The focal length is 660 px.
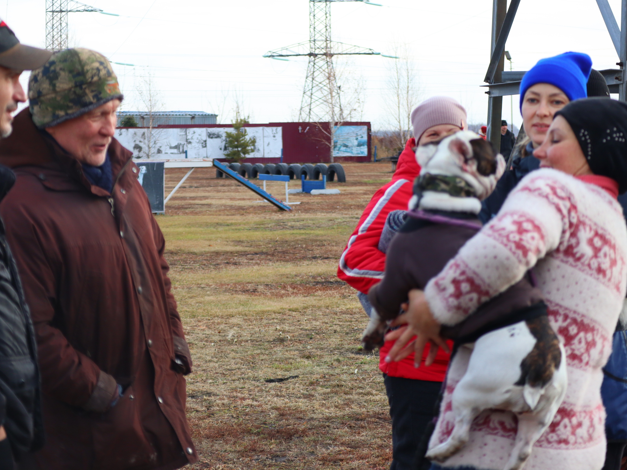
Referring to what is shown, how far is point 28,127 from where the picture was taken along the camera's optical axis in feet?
7.06

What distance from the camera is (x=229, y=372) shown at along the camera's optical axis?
533 centimetres

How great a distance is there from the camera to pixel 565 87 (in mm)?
2535

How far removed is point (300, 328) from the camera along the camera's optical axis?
6589 millimetres

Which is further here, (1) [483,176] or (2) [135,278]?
(2) [135,278]

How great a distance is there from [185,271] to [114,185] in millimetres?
7337

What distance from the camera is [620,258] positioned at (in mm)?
1558

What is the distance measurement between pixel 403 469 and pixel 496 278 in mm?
1234

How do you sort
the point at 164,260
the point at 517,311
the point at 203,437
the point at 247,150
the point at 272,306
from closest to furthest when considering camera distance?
the point at 517,311 → the point at 164,260 → the point at 203,437 → the point at 272,306 → the point at 247,150

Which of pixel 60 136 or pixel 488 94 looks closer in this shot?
pixel 60 136

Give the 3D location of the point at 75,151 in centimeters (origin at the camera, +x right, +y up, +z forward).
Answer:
(-80, 28, 221)

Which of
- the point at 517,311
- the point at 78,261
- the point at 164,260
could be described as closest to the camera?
the point at 517,311

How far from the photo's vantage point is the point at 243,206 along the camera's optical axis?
18.5 metres

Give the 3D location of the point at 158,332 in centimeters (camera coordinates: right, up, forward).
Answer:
(-55, -35, 233)

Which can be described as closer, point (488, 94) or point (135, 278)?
point (135, 278)

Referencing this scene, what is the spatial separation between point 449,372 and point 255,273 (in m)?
7.92

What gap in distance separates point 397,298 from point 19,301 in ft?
3.06

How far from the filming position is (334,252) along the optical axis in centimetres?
1087

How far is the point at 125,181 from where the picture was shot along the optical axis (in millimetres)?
2357

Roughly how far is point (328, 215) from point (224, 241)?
4428 mm

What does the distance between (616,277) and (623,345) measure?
674 mm

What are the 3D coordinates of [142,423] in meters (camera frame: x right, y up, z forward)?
(-0.57, -0.63, 2.20)

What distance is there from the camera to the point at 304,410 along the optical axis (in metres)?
4.53
